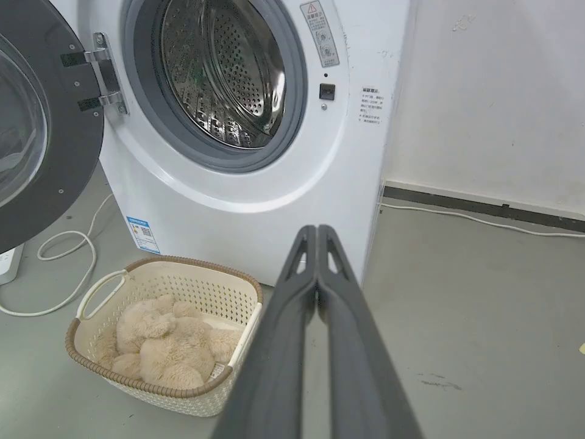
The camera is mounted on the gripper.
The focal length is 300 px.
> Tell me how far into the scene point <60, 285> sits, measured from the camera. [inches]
approx. 30.9in
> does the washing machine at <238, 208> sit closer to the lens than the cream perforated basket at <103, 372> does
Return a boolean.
false
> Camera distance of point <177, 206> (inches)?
approx. 26.4in
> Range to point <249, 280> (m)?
approx. 0.582m
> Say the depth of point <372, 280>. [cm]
approx. 77.2cm
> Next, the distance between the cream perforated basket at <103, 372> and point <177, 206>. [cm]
approx. 34.1cm
